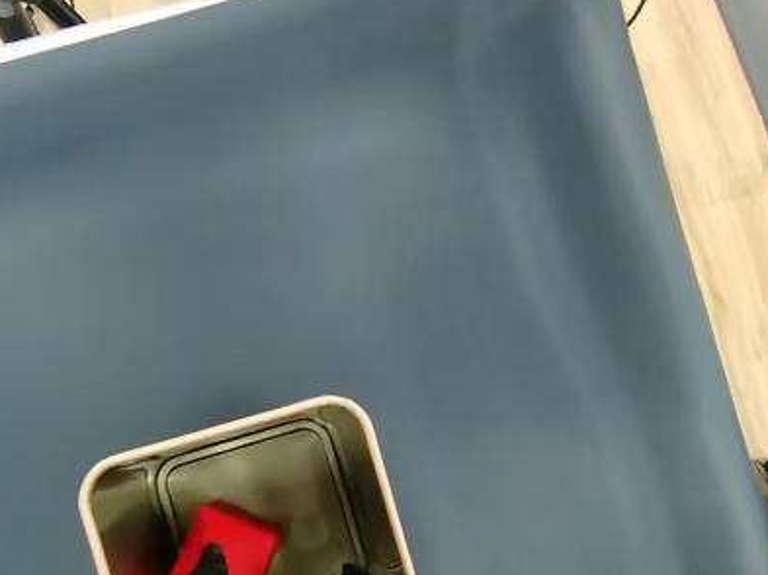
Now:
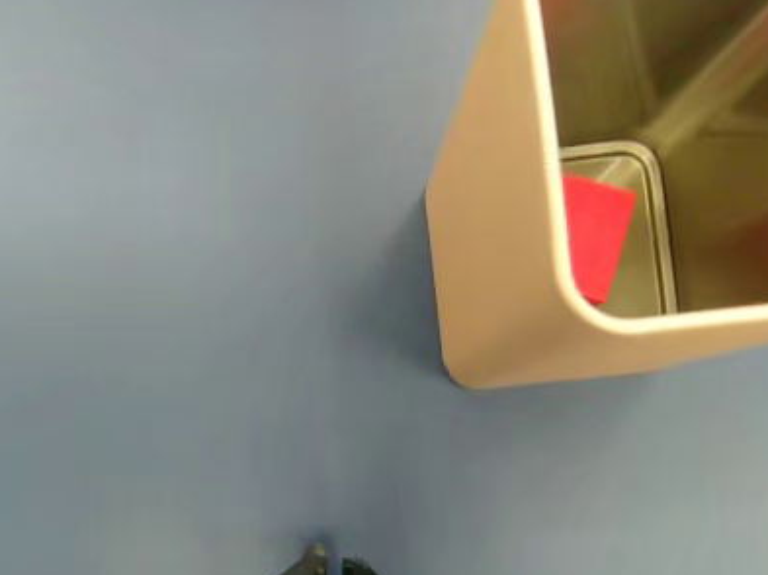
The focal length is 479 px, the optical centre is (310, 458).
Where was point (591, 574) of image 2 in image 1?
out of view
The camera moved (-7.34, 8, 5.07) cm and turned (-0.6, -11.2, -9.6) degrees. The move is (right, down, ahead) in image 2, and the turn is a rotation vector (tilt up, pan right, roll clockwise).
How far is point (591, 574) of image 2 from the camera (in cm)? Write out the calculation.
Same point in image 1: out of view, so can't triangulate
Estimated depth ≈ 16.2 cm
